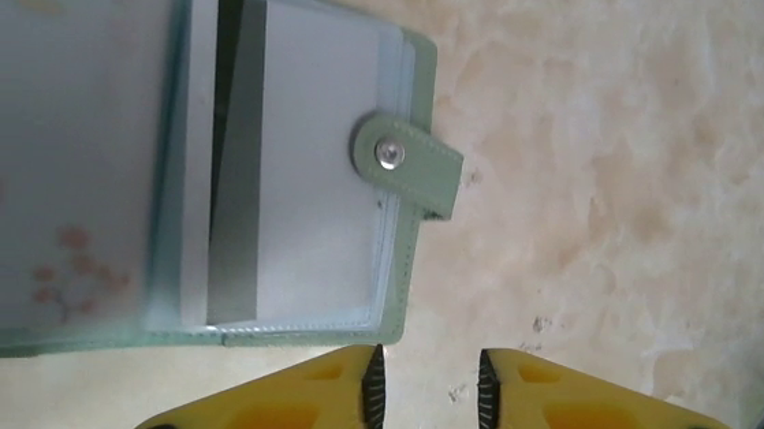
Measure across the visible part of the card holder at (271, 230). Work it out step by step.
Real size ≈ 11.4 cm
Edge pixels: (28, 114), (429, 114)
Size in pixels = 429 - 28 = 401 px
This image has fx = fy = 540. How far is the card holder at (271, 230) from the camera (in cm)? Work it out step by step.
Depth = focal length * real size / size in pixels = 540 * 11.4 / 401 = 15.4 cm
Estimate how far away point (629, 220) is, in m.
0.26
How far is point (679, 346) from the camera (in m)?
0.28
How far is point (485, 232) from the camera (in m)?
0.20
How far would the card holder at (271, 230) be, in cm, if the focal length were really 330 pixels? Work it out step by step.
Depth = focal length * real size / size in pixels = 330 * 11.4 / 401 = 9.4 cm
